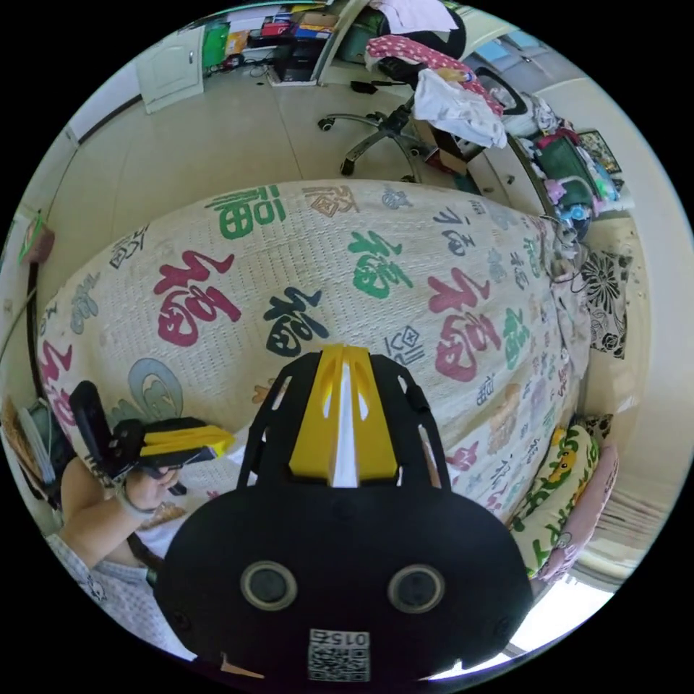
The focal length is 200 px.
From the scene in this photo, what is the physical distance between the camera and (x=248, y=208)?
0.197 m

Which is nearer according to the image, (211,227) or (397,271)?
(211,227)

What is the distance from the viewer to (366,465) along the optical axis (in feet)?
0.198

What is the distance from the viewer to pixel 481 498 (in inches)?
16.07

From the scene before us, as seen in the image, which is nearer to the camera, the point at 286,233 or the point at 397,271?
the point at 286,233

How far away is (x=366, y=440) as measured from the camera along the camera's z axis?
6.7cm

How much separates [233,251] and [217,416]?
7.56 inches

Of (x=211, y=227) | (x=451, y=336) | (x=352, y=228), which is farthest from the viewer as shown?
(x=451, y=336)

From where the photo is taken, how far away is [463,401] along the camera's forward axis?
0.327m

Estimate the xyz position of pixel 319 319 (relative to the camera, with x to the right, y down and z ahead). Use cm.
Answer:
(-3.6, -4.0, 23.3)

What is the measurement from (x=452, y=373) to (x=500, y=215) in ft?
1.552

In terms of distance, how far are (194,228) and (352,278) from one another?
212mm

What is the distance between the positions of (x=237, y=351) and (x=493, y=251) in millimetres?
527

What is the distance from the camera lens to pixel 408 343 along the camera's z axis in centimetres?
27.6

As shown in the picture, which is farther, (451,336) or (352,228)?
(451,336)

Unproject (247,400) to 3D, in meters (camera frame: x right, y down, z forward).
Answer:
(-0.117, 0.052, 0.211)

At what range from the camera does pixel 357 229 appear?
24.4 cm

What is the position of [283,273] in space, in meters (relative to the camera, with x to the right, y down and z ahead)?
(-0.076, -0.093, 0.216)

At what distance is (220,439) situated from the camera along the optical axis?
0.186 m

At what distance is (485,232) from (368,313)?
0.372m

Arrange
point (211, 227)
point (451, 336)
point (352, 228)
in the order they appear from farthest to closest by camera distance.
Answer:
point (451, 336), point (352, 228), point (211, 227)

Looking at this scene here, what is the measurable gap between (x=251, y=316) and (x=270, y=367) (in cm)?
6.1

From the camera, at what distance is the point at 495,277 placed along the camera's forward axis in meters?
0.358
